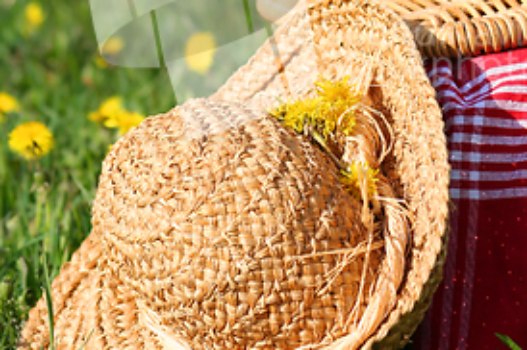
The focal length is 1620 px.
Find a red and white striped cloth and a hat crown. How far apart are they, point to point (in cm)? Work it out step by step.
Red and white striped cloth: pixel (522, 214), depth ≈ 114.1 cm
Hat crown: pixel (233, 231), depth ≈ 109.2 cm
Difference in the image plane ≈ 20.1 cm
Depth difference = 114.1 − 109.2 = 4.9 cm
Distance = √(difference in the image plane² + depth difference²) = √(20.1² + 4.9²) = 20.7 cm
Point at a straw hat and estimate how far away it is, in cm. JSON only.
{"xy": [262, 225], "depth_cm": 109.2}
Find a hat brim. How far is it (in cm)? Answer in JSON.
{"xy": [262, 81], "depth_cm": 124.9}
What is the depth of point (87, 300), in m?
1.202
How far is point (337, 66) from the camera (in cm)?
121.0
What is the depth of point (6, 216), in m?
1.395
